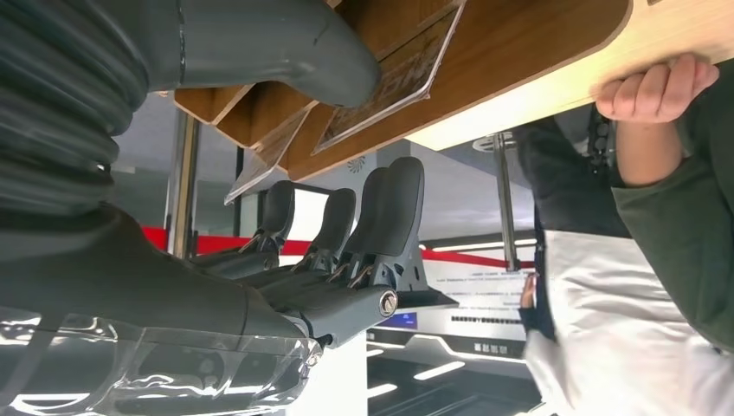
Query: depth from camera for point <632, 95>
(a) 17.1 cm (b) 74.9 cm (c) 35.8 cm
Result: c
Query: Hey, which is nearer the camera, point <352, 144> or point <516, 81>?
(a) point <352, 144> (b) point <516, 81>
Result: b
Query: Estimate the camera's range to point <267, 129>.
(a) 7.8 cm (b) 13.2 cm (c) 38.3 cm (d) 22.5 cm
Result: d
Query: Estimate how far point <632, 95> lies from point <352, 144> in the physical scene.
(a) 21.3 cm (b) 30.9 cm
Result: b
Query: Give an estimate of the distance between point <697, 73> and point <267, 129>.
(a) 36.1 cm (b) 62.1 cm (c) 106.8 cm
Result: a
